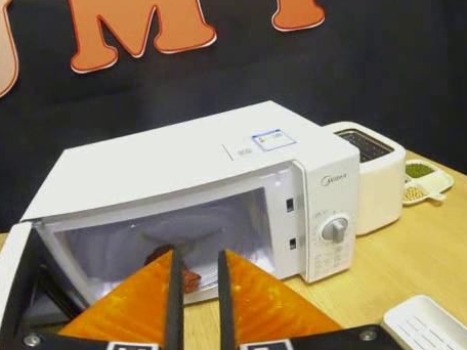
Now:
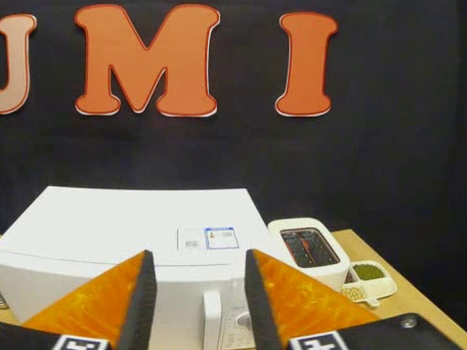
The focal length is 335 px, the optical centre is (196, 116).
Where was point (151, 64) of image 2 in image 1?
[140, 6]
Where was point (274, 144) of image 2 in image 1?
[280, 62]
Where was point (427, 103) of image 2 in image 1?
[414, 7]
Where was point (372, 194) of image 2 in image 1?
[388, 103]
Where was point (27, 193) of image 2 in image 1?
[41, 167]
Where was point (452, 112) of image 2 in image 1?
[439, 13]
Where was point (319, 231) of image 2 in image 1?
[358, 131]
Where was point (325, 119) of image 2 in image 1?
[323, 28]
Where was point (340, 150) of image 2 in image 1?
[346, 63]
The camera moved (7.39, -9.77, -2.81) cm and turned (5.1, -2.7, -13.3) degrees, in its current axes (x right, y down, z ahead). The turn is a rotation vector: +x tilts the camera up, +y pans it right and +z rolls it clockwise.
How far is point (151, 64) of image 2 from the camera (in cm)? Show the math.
Match in image 1: (140, 6)
Lens distortion: too large to triangulate
Depth by eye: about 78.8 cm
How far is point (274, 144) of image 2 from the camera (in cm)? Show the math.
Match in image 1: (280, 62)
Lens distortion: too large to triangulate
Depth by eye: about 84.2 cm
